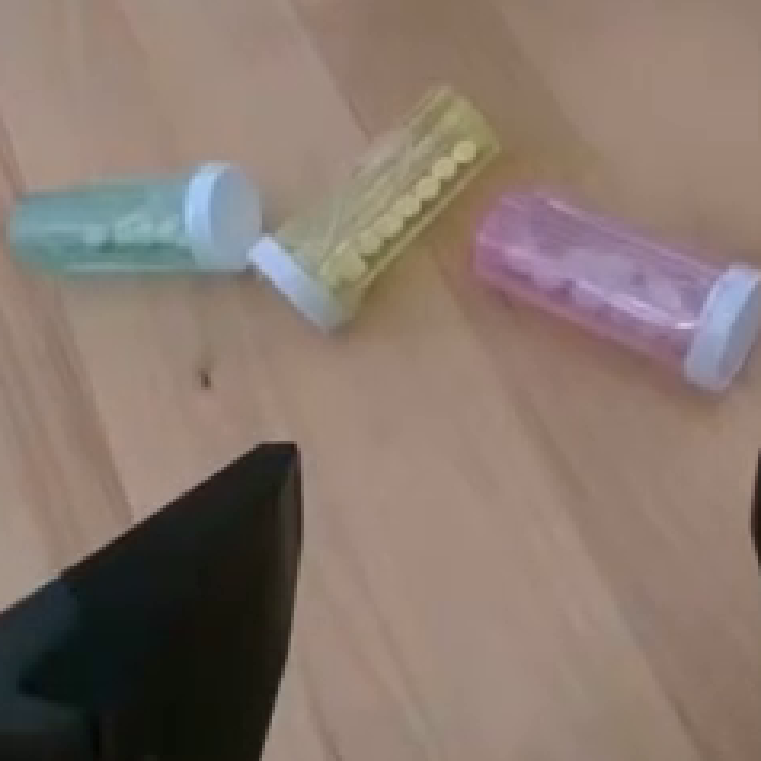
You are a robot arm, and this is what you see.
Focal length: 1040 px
If a hand at the photo's centre reaches for the small pink-purple medicine bottle at (676, 302), does it go right or left?
1: left
2: right
2
If the yellow bottle at (334, 244) rolls and bumps the small pink-purple medicine bottle at (676, 302), does the small pink-purple medicine bottle at (676, 302) get pushed right or left as the camera sees it?
1: left
2: right
2
